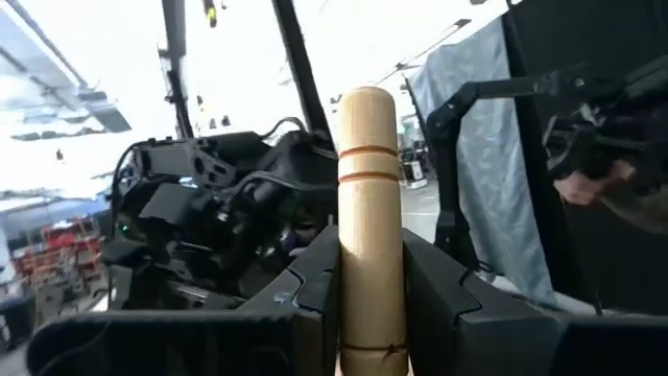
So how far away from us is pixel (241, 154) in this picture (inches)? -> 13.5 inches
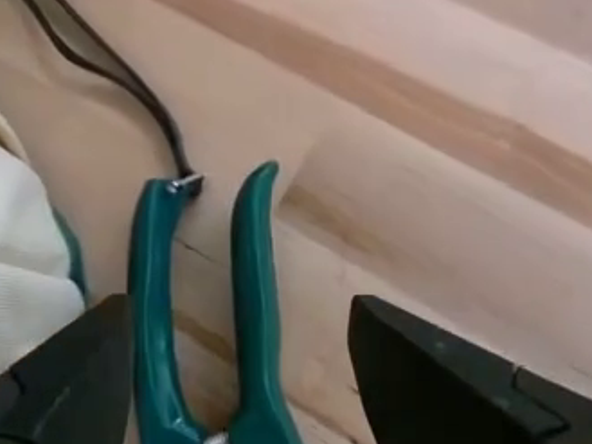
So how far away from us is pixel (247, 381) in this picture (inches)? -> 6.6 inches
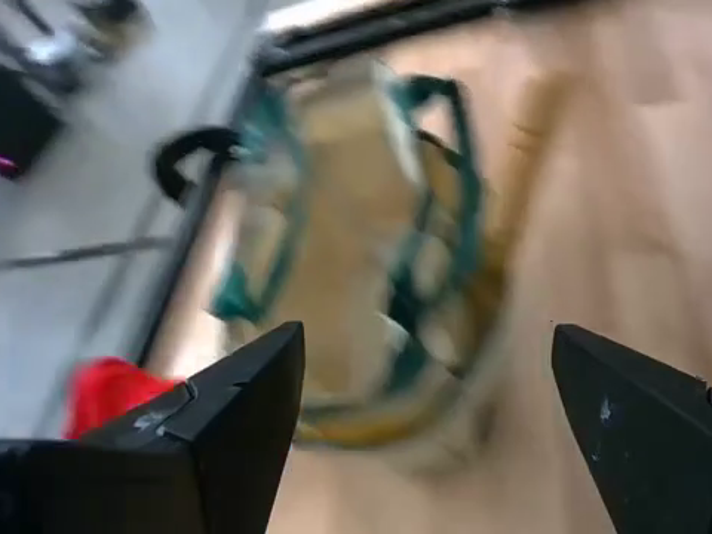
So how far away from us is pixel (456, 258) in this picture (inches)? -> 7.9 inches
